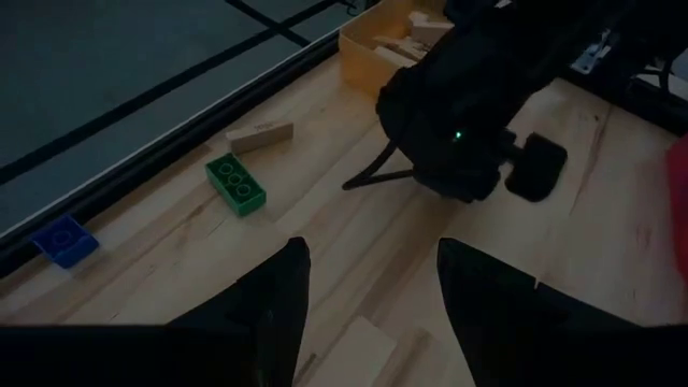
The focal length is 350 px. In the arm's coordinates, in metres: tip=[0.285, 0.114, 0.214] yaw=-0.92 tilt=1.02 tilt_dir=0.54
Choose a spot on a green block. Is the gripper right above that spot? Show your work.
Green block: pixel (234, 183)
Going straight down, the gripper lands at: (315, 384)
Gap right in the picture ≈ -0.094 m
Gap up in the picture ≈ 0.177 m
Picture right, in the arm's axes = (cos(yaw), sin(yaw)) = (cos(-0.92), sin(-0.92)) = (0.606, -0.796)
Picture up, in the arm's axes = (-sin(yaw), cos(yaw)) = (0.796, 0.606)
Move = gap right × picture right + gap up × picture up = -0.094 × (0.606, -0.796) + 0.177 × (0.796, 0.606) = (0.084, 0.182) m
New position = tip + move = (0.285, 0.114) + (0.084, 0.182) = (0.369, 0.296) m
Distance to move = √(0.084² + 0.182²) = 0.200 m
Lined up (within 0.02 m)? 0.200 ≥ 0.02, so no
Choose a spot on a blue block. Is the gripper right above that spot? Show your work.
Blue block: pixel (62, 240)
Going straight down, the gripper lands at: (315, 384)
Gap right in the picture ≈ -0.222 m
Gap up in the picture ≈ 0.099 m
Picture right, in the arm's axes = (cos(yaw), sin(yaw)) = (cos(-0.92), sin(-0.92)) = (0.606, -0.796)
Picture up, in the arm's axes = (-sin(yaw), cos(yaw)) = (0.796, 0.606)
Move = gap right × picture right + gap up × picture up = -0.222 × (0.606, -0.796) + 0.099 × (0.796, 0.606) = (-0.056, 0.237) m
New position = tip + move = (0.285, 0.114) + (-0.056, 0.237) = (0.229, 0.351) m
Distance to move = √((-0.056)² + 0.237²) = 0.244 m
Lined up (within 0.02 m)? 0.244 ≥ 0.02, so no
